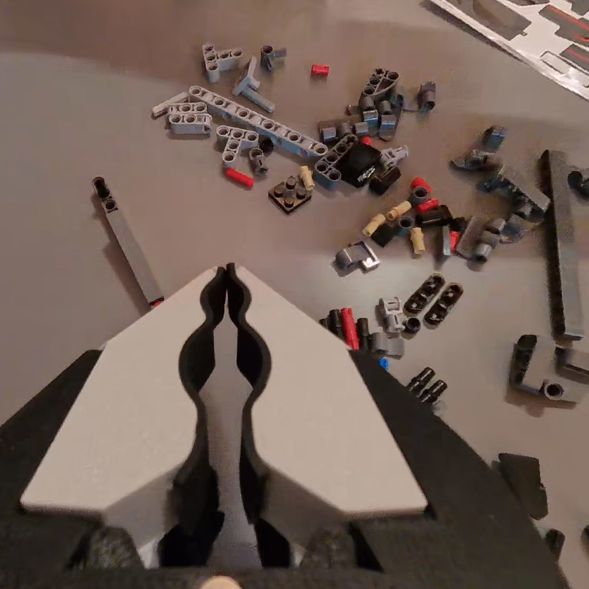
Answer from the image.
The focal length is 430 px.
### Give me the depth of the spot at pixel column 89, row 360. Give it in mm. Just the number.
85

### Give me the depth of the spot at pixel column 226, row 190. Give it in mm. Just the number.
225

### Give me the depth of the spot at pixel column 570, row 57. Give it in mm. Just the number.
283

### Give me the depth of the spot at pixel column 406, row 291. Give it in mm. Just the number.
213

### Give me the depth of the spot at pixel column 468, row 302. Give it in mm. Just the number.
214

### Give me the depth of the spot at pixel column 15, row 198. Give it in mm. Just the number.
208

